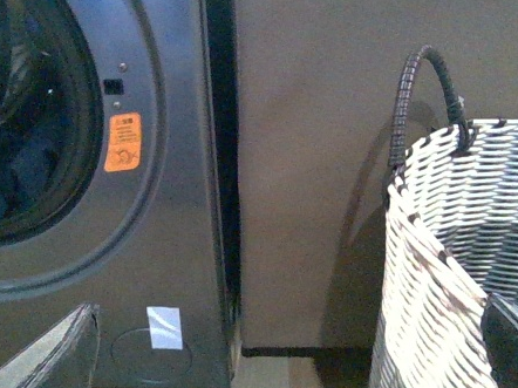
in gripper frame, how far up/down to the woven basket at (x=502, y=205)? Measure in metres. Down: 0.149 m
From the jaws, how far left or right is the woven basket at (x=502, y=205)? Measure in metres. Right: 0.236 m
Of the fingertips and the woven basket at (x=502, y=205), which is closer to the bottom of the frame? The fingertips
